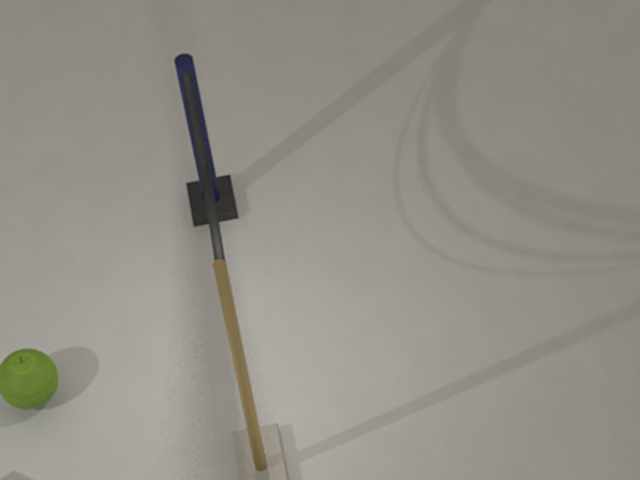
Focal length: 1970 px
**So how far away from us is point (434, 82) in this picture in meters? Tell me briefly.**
In this image, the depth of point (434, 82) is roughly 2.67 m.

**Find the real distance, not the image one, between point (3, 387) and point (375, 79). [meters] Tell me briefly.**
Going straight from point (3, 387) to point (375, 79) covers 0.69 m.

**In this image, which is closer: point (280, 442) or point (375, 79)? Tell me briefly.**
Between point (280, 442) and point (375, 79), the one that comes first in depth is point (280, 442).

